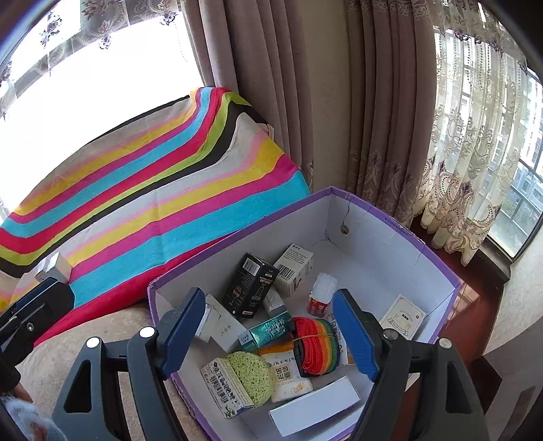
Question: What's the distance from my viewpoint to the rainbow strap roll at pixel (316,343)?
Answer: 216 mm

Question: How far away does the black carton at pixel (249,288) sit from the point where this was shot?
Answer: 265 mm

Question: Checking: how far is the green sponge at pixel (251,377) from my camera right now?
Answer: 206 mm

